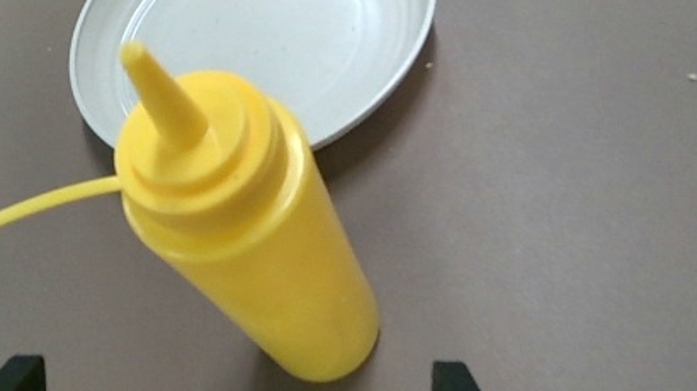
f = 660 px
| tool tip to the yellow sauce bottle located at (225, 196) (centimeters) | 5.2 |
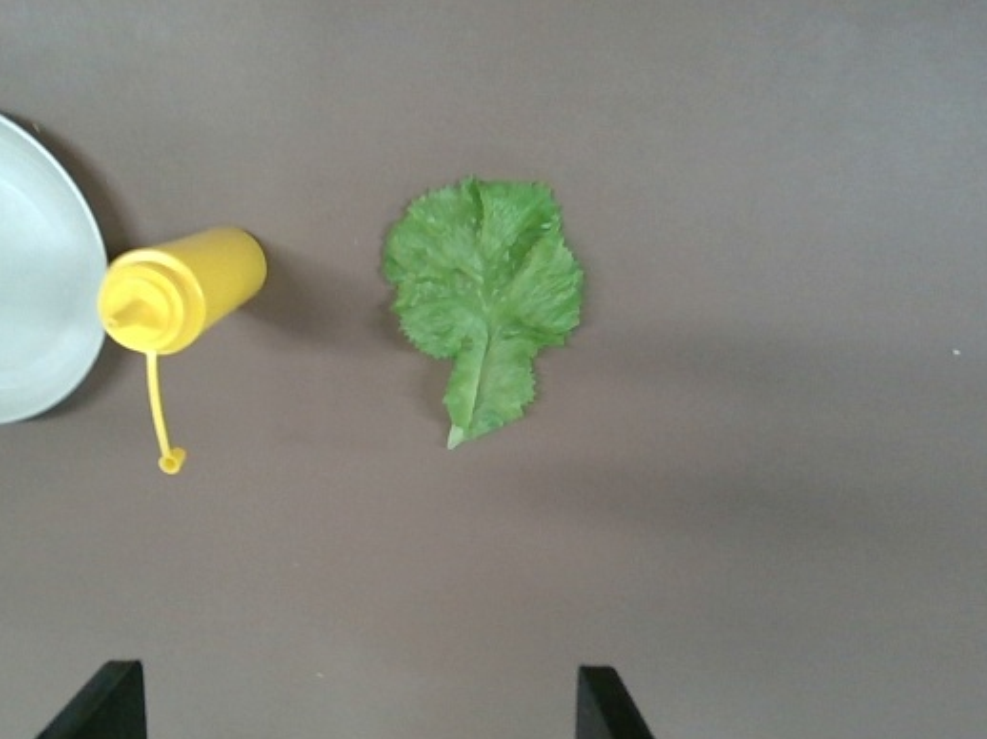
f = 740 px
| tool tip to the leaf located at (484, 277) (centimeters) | 31.6 |
